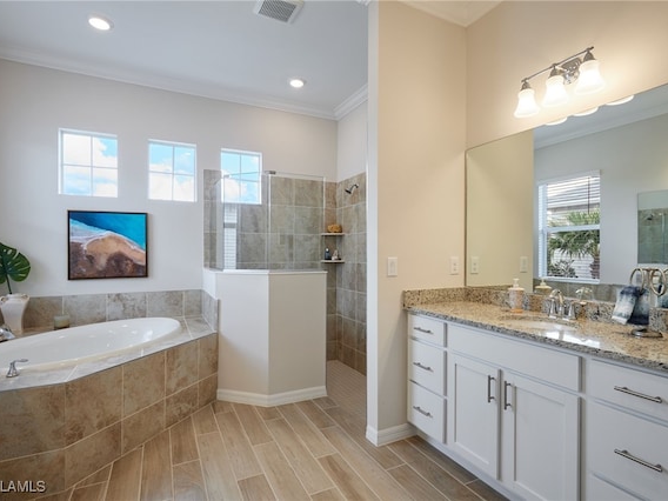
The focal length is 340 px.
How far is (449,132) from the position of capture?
2416mm

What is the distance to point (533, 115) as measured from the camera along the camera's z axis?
2.02 m

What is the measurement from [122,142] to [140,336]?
1.93 meters

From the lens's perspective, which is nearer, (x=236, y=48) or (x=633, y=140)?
(x=633, y=140)

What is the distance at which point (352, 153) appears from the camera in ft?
13.1

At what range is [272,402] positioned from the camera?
2855 mm

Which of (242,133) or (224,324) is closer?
(224,324)

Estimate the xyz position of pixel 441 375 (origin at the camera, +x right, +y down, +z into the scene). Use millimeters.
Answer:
(639, 742, 1992)

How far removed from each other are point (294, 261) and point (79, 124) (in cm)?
245

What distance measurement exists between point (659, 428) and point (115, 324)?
381 cm

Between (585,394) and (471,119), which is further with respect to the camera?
(471,119)

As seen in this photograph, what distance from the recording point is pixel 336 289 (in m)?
4.09

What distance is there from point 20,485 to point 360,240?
9.71 feet

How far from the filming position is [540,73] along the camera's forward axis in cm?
195

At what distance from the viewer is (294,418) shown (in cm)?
264

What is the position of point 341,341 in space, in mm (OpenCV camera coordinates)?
(95, 1090, 4050)

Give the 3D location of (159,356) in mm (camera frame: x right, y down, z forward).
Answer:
(-1249, 763, 2455)

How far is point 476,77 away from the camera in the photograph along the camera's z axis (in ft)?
7.82

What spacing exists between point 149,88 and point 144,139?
53 centimetres

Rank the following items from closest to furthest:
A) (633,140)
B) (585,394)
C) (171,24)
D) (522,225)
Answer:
(585,394) < (633,140) < (522,225) < (171,24)

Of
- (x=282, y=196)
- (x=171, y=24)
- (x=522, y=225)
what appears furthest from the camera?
(x=282, y=196)

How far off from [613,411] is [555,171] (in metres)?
1.33

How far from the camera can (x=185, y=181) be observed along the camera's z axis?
372 cm
